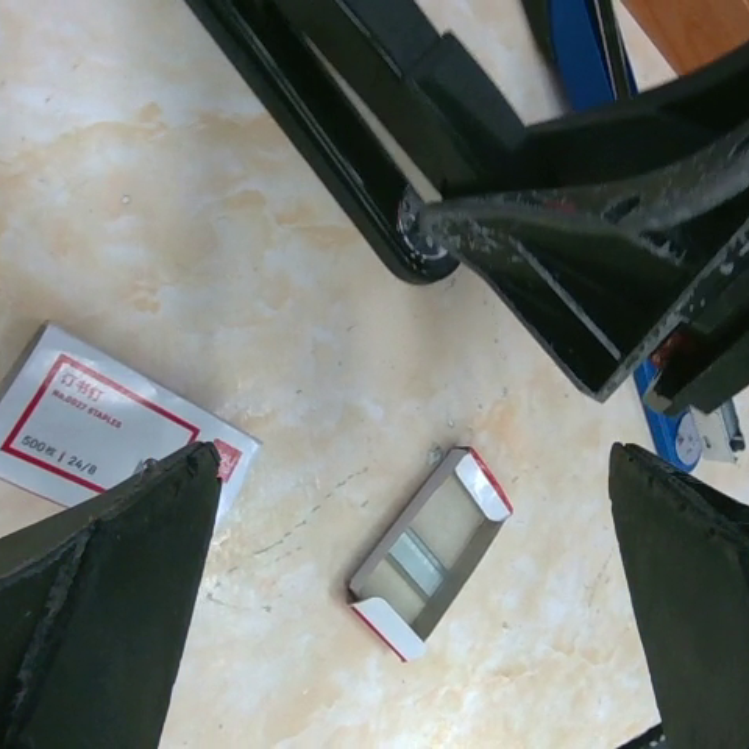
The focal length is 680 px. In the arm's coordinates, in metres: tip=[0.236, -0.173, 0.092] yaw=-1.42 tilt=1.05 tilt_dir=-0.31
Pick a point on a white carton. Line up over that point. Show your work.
White carton: pixel (77, 420)
Where the gripper would land: (254, 439)
Gap right in the picture ≈ -0.054 m
Gap up in the picture ≈ 0.008 m
Picture right, in the arm's axes = (cos(yaw), sin(yaw)) = (cos(-1.42), sin(-1.42)) = (0.150, -0.989)
Picture up, in the arm's axes = (-sin(yaw), cos(yaw)) = (0.989, 0.150)
Move = gap right × picture right + gap up × picture up = -0.054 × (0.150, -0.989) + 0.008 × (0.989, 0.150) = (0.000, 0.055) m
Goal = tip + move = (0.236, -0.173) + (0.000, 0.055) = (0.236, -0.118) m
Length of the move = √(0.000² + 0.055²) = 0.055 m
Lined up before the move (within 0.02 m)? 0.055 ≥ 0.02, so no
